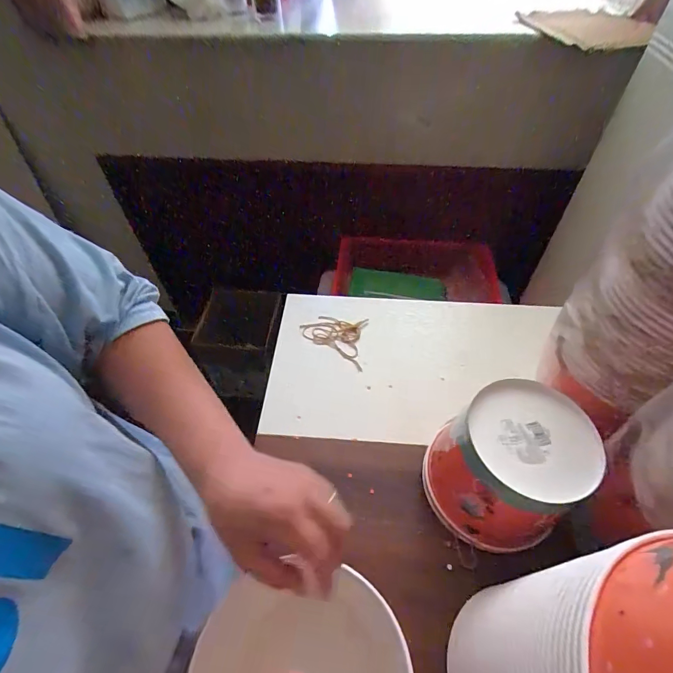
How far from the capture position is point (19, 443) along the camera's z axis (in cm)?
18.6

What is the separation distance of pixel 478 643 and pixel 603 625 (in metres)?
0.206

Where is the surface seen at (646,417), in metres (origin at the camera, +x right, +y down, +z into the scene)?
(0.293, 0.077, 0.353)

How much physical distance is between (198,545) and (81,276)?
0.250 metres

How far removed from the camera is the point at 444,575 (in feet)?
1.402

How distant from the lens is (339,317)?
0.670 metres

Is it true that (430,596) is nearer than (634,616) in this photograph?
No

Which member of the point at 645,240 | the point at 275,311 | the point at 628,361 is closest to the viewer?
the point at 645,240

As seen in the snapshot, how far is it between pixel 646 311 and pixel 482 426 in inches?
7.38

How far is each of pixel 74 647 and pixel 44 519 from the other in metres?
0.079

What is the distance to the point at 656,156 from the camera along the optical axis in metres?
0.321

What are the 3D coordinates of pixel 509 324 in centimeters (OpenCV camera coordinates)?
(30.9, -2.2, 66.7)

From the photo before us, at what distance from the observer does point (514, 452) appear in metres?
0.376

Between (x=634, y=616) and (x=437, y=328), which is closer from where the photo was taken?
(x=634, y=616)

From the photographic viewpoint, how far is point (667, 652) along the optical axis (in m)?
0.140

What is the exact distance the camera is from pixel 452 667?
35.0 centimetres

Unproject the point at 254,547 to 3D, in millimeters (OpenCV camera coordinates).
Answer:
(-60, 154, 272)

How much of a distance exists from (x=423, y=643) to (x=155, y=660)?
0.914 feet

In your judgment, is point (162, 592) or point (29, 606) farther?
point (162, 592)

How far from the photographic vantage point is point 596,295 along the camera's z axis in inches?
15.59

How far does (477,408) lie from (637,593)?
0.239 meters

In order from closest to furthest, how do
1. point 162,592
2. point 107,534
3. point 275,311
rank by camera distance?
point 107,534, point 162,592, point 275,311

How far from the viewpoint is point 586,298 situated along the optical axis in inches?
16.13
